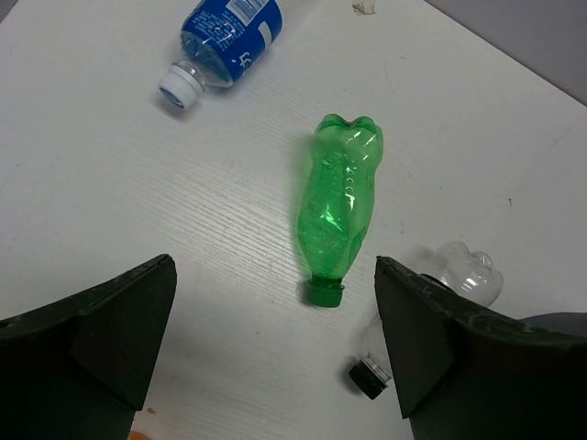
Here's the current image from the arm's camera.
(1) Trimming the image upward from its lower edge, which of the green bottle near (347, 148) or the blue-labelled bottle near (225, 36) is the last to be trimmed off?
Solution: The blue-labelled bottle
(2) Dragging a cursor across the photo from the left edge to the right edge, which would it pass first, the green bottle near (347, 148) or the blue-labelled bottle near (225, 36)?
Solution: The blue-labelled bottle
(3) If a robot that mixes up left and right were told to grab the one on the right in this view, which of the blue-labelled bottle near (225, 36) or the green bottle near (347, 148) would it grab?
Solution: The blue-labelled bottle
